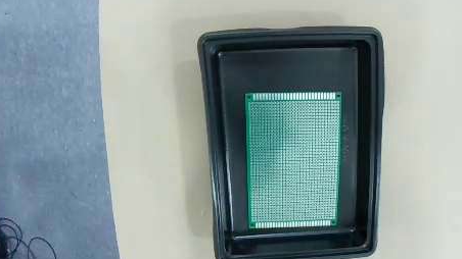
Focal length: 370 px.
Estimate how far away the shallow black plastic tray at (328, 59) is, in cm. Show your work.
Physical span ≈ 13.5 cm
Opposite edges: (209, 149), (380, 139)
Span in pixels = √((380 − 209)² + (149 − 139)²) = 171 px
Distance from the camera = focal length × physical span ÷ span in pixels = 370 × 13.5 ÷ 171 = 29.2 cm
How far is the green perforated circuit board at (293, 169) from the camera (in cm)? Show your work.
Physical span ≈ 11.8 cm
Opposite edges: (293, 93), (293, 226)
Span in pixels = 226 − 93 = 133 px
Distance from the camera = focal length × physical span ÷ span in pixels = 370 × 11.8 ÷ 133 = 32.8 cm
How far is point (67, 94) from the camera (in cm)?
115.1
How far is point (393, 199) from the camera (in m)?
0.320
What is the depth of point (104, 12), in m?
0.279
